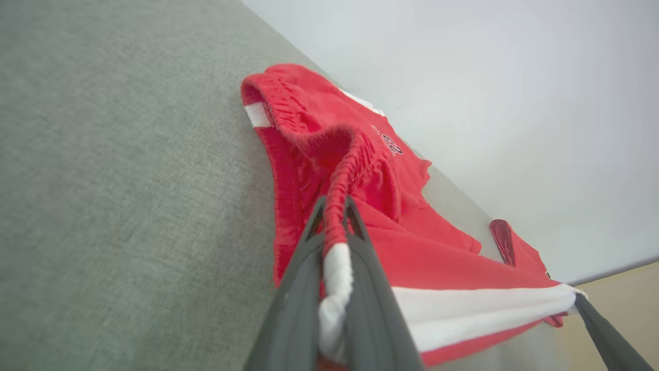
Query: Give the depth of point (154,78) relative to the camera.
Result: approximately 16.0 centimetres
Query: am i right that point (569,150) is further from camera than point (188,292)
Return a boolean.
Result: true
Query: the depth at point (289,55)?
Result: approximately 31.1 centimetres
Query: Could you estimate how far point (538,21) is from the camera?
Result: approximately 44.9 centimetres
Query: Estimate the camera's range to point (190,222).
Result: approximately 13.6 centimetres
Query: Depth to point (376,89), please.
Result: approximately 55.4 centimetres
